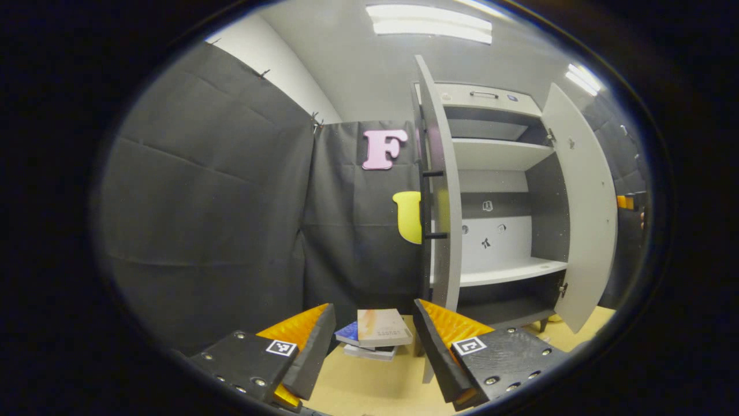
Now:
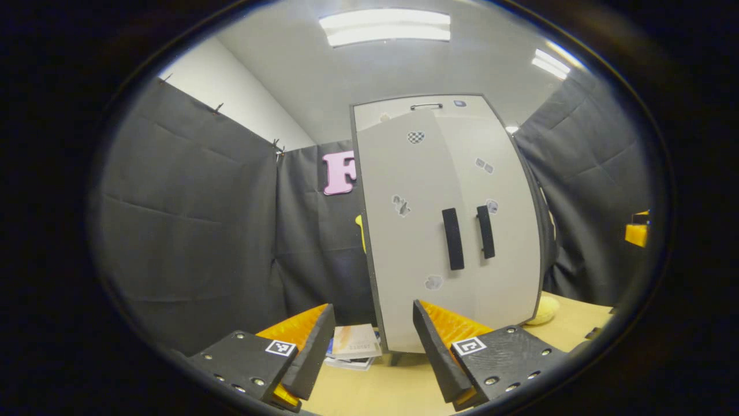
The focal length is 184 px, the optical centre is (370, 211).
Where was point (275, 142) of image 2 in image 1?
[313, 114]
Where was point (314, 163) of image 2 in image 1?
[354, 138]
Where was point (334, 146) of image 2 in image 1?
[375, 124]
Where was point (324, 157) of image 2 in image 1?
[365, 133]
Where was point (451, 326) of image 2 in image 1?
on the gripper
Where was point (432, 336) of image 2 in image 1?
on the gripper
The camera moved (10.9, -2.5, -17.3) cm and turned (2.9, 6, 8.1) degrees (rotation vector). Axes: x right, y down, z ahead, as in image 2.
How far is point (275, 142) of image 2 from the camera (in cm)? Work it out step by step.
In image 1: (313, 114)
Lens distortion: too large to triangulate
Depth by eye ~ 134.3 cm
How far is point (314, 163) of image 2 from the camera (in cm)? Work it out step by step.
In image 1: (354, 138)
Lens distortion: too large to triangulate
Depth by eye ~ 124.9 cm
